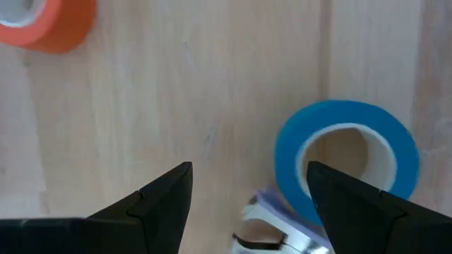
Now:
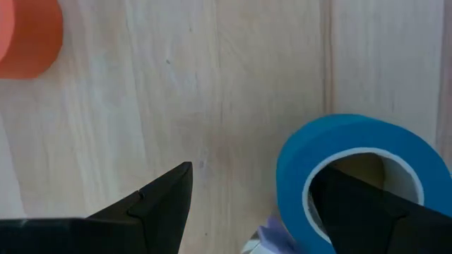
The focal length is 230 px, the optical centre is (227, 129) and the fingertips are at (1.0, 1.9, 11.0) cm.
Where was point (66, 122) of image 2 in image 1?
[89, 94]
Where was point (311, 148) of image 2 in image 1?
[305, 122]
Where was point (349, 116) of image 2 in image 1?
[339, 101]
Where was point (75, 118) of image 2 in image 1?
[98, 92]
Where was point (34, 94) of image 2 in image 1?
[63, 67]
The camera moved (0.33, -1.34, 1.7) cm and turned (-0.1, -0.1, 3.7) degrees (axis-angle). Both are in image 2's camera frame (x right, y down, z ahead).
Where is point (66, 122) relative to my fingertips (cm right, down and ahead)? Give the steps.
Match in image 1: (89, 94)
Lens distortion: small
Without the rotation = (89, 94) rotated by (0.1, 0.1, -3.7) degrees = (88, 103)
Parallax in x = 88 - 66 = 22 px
Pixels from centre = 88 - 227 = -139 px
Depth = (focal length * move right - pixels from centre * move ahead) / parallax = (230 * 0.33 - (-139) * 1.7) / 22 = (75.9 - (-236.3)) / 22 = 312.2 / 22 = 14.2 cm
Right of the camera: about -10.1 cm
Down from the camera: about -0.4 cm
From the fingertips = (right, down, depth) - fingertips = (-10.1, -0.4, 14.2) - (1.0, 1.9, 11.0) = (-11.1, -2.3, 3.2) cm
Between the fingers? no
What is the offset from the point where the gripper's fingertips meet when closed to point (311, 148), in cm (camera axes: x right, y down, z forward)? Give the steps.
Match in image 1: (305, 122)
Lens distortion: small
Without the rotation = (305, 122) rotated by (0.1, 0.1, -3.7) degrees = (305, 117)
Parallax in y = 117 - 148 = -31 px
Pixels from centre = 117 - 129 = -12 px
Depth = (focal length * move down - pixels from centre * move ahead) / parallax = (230 * (-1.34) - (-12) * 1.7) / (-31) = (-308.2 - (-20.4)) / (-31) = -287.8 / (-31) = 9.3 cm
Right of the camera = (x - centre x) * depth / focal length = (311 - 227) * 9.3 / 230 = 3.4 cm
Down from the camera = (y - centre y) * depth / focal length = (148 - 129) * 9.3 / 230 = 0.8 cm
From the fingertips = (right, down, depth) - fingertips = (3.4, 0.8, 9.3) - (1.0, 1.9, 11.0) = (2.4, -1.1, -1.7) cm
Between the fingers? maybe
